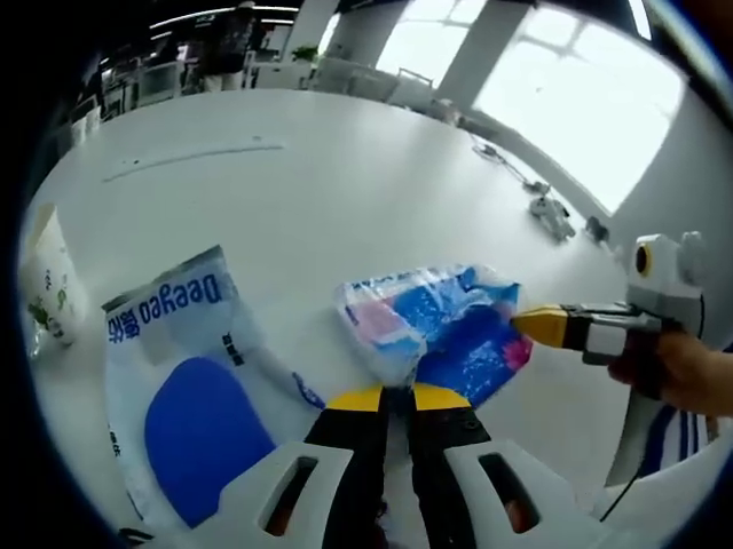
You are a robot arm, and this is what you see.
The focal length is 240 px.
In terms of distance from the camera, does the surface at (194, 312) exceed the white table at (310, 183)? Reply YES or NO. NO
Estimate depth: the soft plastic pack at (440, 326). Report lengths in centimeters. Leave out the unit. 15.1
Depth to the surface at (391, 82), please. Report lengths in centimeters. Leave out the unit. 101.1
